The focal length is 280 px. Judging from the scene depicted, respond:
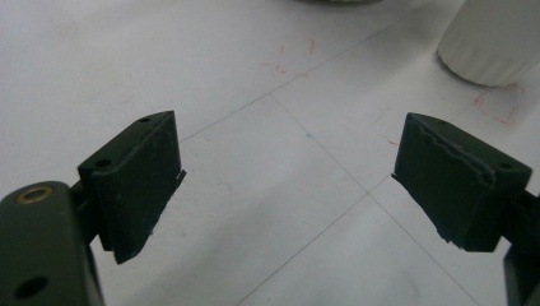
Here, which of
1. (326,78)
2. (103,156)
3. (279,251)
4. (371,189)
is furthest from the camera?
(326,78)

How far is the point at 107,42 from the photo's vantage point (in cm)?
21.0

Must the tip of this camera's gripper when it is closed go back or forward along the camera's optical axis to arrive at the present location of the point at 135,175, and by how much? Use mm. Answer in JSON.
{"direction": "back", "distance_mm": 34}

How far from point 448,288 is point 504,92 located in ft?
0.517

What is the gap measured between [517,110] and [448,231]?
179 mm

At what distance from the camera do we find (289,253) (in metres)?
0.138

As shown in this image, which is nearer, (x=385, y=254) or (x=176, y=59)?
(x=385, y=254)

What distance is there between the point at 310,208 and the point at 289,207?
0.037 ft

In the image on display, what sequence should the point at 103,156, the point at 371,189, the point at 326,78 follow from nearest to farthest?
the point at 103,156 < the point at 371,189 < the point at 326,78

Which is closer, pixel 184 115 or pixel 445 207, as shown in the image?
pixel 445 207

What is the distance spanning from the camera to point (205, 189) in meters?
0.154

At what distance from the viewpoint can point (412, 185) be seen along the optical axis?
93 millimetres

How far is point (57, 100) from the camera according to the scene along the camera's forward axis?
7.06 inches

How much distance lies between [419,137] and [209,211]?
10.6cm

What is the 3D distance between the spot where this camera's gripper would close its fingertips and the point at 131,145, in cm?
5.4

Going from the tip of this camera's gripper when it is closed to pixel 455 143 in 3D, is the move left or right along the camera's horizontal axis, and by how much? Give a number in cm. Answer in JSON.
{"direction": "right", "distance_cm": 4.6}

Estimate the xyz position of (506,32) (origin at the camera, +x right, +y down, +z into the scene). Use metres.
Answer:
(0.144, -0.073, 0.167)

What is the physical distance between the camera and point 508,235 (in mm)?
67

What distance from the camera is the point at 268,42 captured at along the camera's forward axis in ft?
0.720

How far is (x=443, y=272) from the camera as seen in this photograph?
137 mm

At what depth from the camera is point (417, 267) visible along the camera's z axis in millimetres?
138

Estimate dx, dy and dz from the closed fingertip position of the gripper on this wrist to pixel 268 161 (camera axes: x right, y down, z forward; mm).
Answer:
(-6, 9, 57)

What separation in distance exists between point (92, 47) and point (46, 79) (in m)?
0.039

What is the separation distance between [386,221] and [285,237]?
5.6 cm

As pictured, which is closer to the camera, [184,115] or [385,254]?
[385,254]

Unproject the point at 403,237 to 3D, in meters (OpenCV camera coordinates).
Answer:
(0.070, 0.045, 0.145)

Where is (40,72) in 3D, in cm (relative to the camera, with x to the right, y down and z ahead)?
(-16.0, -5.6, 19.1)
